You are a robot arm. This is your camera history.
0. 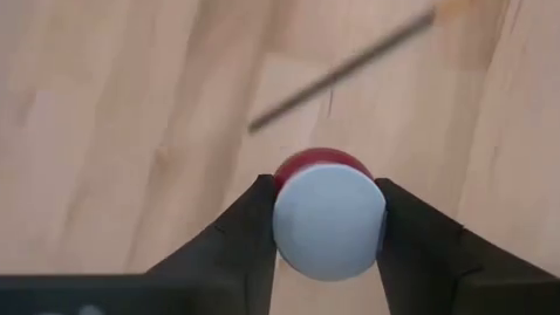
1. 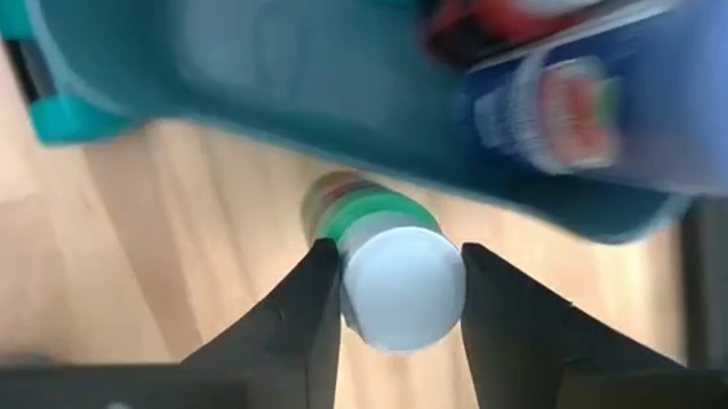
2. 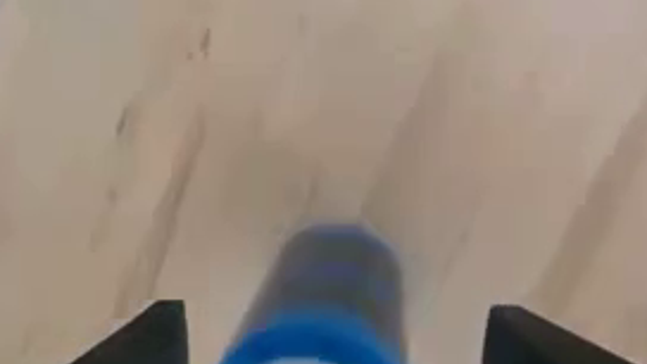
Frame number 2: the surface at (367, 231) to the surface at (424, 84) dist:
1.4 inches
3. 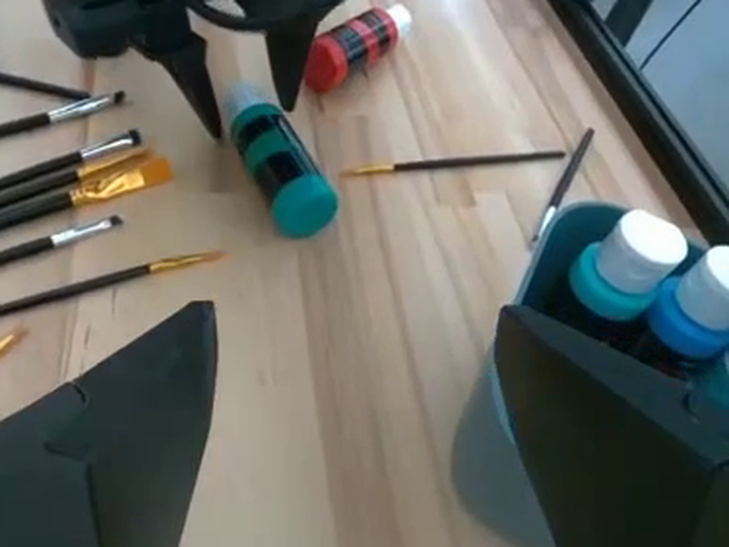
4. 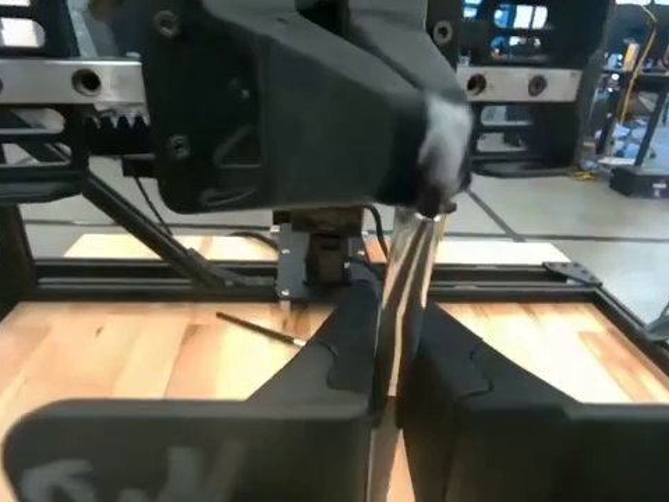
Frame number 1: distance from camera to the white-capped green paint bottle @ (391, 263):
3.6 inches
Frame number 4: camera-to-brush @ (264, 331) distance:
19.7 inches
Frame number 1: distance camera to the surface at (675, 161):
3.9 inches
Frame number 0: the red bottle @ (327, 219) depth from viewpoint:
3.3 inches
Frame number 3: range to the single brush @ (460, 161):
16.0 inches
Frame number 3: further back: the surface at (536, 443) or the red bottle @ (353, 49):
the red bottle @ (353, 49)
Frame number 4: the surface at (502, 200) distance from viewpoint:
136.4 inches
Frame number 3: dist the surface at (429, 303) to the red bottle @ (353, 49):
7.4 inches
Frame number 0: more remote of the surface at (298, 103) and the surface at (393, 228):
the surface at (298, 103)
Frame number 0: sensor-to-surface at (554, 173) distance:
8.2 inches
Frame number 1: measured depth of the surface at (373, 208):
4.2 inches
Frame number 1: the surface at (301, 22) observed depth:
7.9 inches
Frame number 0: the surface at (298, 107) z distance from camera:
9.1 inches
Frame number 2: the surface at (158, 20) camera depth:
7.0 inches
